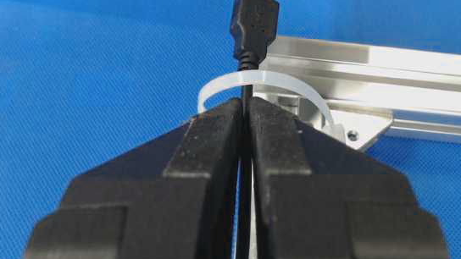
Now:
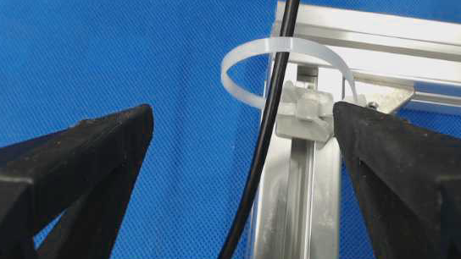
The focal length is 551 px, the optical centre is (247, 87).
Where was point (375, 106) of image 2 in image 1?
[355, 134]
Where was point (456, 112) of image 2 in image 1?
[437, 138]
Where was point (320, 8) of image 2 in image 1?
[300, 40]
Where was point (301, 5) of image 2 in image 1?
[280, 37]
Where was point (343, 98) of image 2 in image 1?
[323, 127]
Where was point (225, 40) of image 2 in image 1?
[210, 71]
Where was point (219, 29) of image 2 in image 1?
[203, 61]
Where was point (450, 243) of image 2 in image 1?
on the gripper
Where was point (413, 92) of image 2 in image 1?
[392, 119]
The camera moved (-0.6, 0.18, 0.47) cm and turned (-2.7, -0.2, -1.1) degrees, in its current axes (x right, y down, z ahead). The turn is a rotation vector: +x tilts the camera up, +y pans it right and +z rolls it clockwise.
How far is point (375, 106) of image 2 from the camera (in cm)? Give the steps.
Match in image 1: (355, 134)
Lens distortion: small
Corrected for the turn = (355, 134) rotated by (2.7, 0.2, 1.1) degrees = (356, 110)
Parallax in x = 356 - 375 = -19 px
Pixels from centre = 356 - 247 = 109 px
Depth = (focal length × move right - pixels from centre × move ahead) / parallax = (551 × (-0.6) - 109 × 0.47) / (-19) = (-330.6 - 51.23) / (-19) = -381.83 / (-19) = 20.1 cm
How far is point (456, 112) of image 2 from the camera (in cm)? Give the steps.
Match in image 1: (437, 138)
Lens distortion: small
Corrected for the turn = (437, 138) rotated by (2.7, 0.2, 1.1) degrees = (438, 116)
Parallax in x = 438 - 456 = -18 px
Pixels from centre = 438 - 247 = 191 px
Depth = (focal length × move right - pixels from centre × move ahead) / parallax = (551 × (-0.6) - 191 × 0.47) / (-18) = (-330.6 - 89.77) / (-18) = -420.37 / (-18) = 23.4 cm
